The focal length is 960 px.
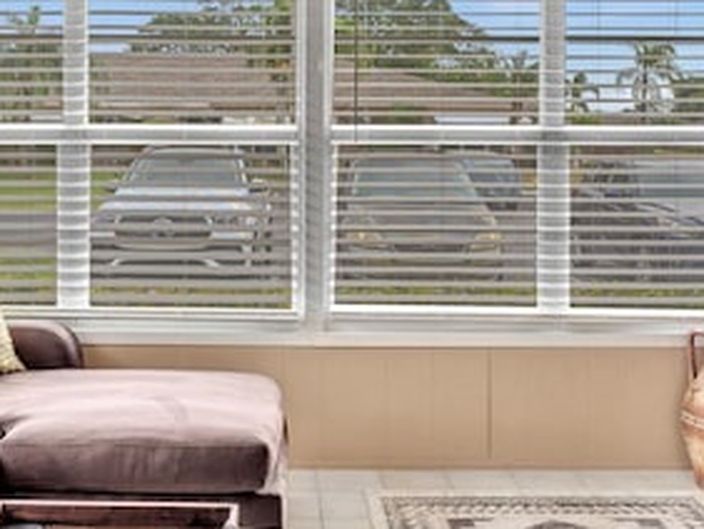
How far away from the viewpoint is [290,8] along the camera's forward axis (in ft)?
13.3

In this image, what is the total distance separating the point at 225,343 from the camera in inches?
162

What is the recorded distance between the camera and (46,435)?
117 inches

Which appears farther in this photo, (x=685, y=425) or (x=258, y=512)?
(x=685, y=425)

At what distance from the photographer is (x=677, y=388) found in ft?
14.0

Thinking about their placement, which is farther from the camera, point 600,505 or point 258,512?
point 600,505

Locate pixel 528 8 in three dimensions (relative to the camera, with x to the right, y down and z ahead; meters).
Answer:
(0.76, -1.11, 4.12)

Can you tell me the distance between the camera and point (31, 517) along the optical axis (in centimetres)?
235

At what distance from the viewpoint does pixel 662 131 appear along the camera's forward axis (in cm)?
420

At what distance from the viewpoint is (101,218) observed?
4103 mm

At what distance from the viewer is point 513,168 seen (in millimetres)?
4189

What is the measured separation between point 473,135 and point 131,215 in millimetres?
1516

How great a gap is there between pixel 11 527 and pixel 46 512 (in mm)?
86

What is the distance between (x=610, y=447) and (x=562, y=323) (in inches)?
21.9

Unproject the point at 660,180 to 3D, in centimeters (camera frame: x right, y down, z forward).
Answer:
(132, -37, 423)

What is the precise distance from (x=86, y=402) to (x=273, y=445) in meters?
0.68

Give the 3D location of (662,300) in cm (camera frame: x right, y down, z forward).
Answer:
(132, 14, 427)

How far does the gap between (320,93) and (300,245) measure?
0.66 m

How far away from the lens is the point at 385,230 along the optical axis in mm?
4178

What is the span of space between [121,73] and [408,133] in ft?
4.16
